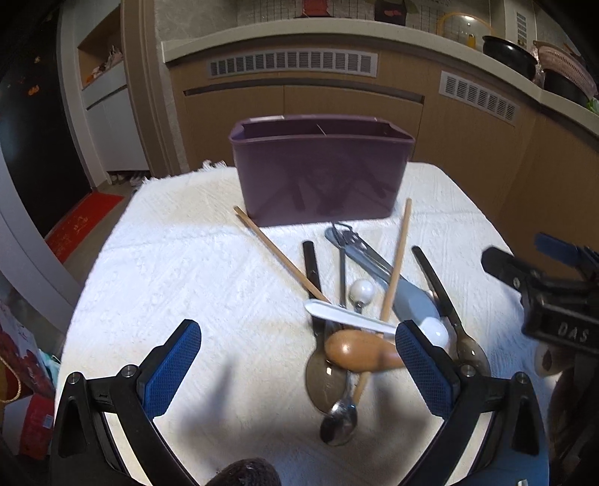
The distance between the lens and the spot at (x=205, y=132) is eighty-one centimetres.
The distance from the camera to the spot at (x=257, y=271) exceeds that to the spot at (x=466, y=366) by sixteen centimetres.
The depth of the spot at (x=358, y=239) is twenty-four centimetres.
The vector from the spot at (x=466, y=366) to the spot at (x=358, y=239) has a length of eighteen centimetres.
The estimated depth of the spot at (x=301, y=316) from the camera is nineteen centimetres.
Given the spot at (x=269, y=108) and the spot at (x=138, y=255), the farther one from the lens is the spot at (x=269, y=108).
